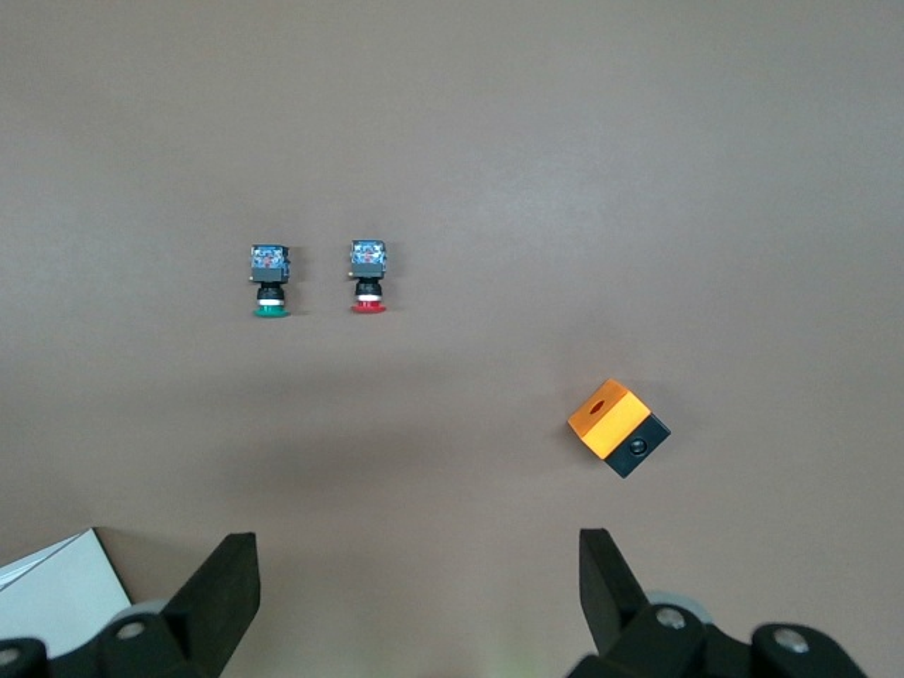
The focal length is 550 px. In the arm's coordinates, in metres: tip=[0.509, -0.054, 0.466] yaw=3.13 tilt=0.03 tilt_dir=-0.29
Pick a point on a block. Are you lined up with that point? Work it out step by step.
Block: pixel (613, 423)
Spot straight below the gripper: (452, 347)
Error right in the image ≈ 0.169 m
Error up in the image ≈ -0.072 m
Image right, in the arm's axes = (cos(yaw), sin(yaw)) = (cos(3.13), sin(3.13)) = (-1.000, 0.012)
Image up, in the arm's axes = (-sin(yaw), cos(yaw)) = (-0.012, -1.000)
Move = error right · image right + error up · image up = 0.169 · (-1.000, 0.012) + (-0.072) · (-0.012, -1.000) = (-0.168, 0.074) m
New position = tip + move = (0.509, -0.054) + (-0.168, 0.074) = (0.341, 0.020) m
Distance to move = √((-0.168)² + 0.074²) = 0.184 m
Lined up (within 0.02 m)? 0.184 ≥ 0.02, so no
